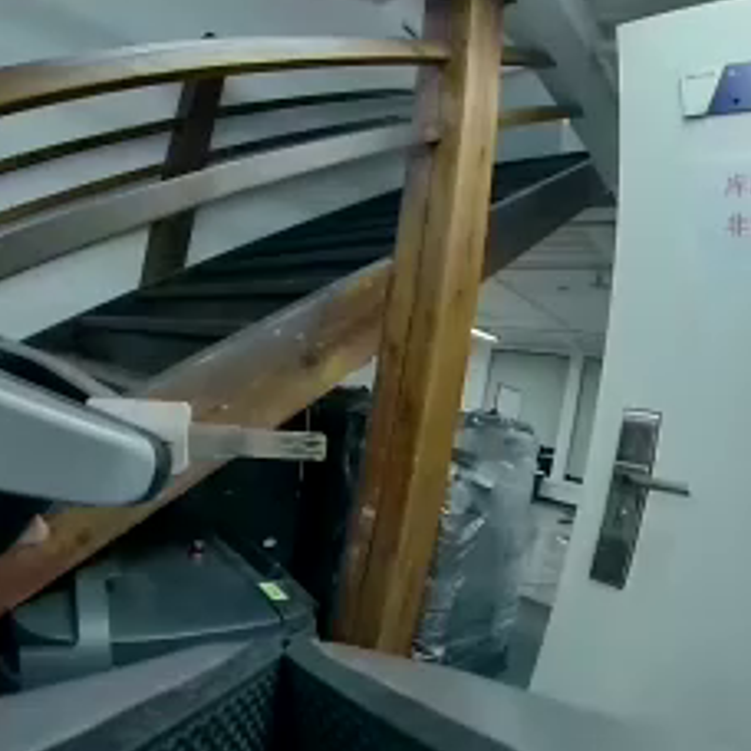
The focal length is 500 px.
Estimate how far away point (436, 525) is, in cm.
120.4
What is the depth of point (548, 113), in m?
1.587
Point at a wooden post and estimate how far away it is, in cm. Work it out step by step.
Location: (406, 475)
Opposite edges: (390, 287), (475, 299)
Apparent size = √((475 - 390)² + (299 - 287)²) = 86 px
Physical size ≈ 20.5 cm
Depth = focal length × physical size / apparent size = 500 × 20.5 / 86 = 119.2 cm
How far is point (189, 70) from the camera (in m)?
0.715
